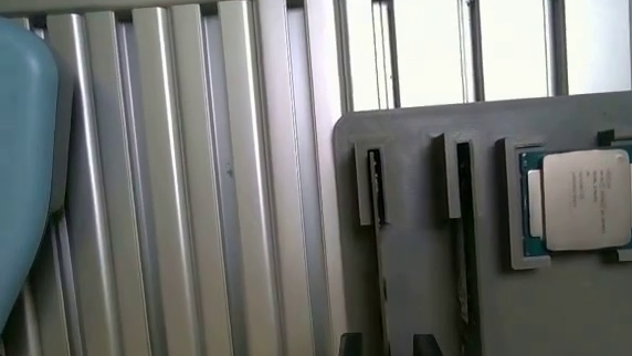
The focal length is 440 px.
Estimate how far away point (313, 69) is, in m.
0.204
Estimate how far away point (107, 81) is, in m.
0.204
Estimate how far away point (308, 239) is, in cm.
20.9
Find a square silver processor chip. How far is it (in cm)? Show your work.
Location: (586, 184)
Endpoints: (585, 151), (589, 249)
Size in pixels = √((589 − 585)² + (249 − 151)²) = 98 px
Actual size ≈ 4.2 cm
Depth = focal length × actual size ÷ size in pixels = 440 × 4.2 ÷ 98 = 18.9 cm
